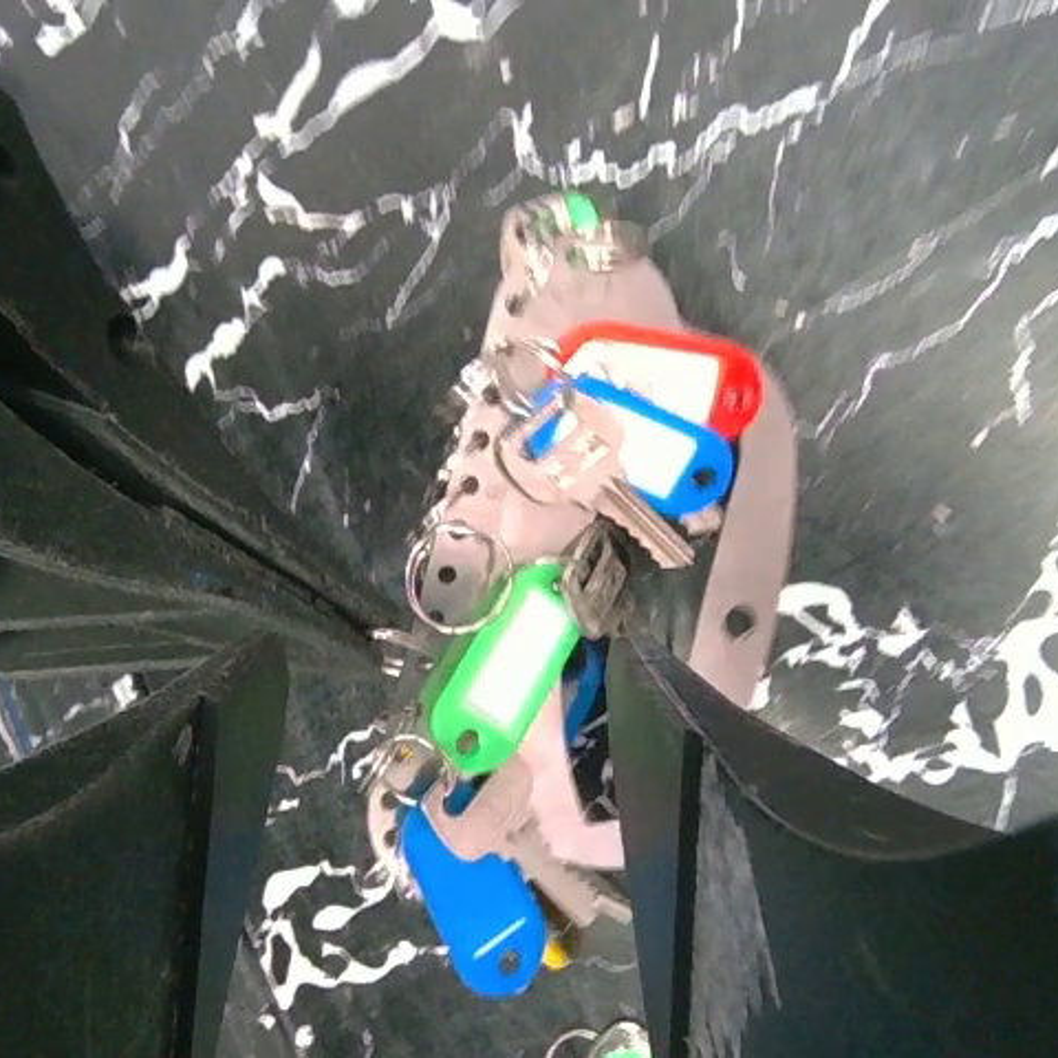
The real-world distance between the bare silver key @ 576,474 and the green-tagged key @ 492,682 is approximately 5 centimetres.
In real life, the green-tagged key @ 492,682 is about 5 centimetres long.
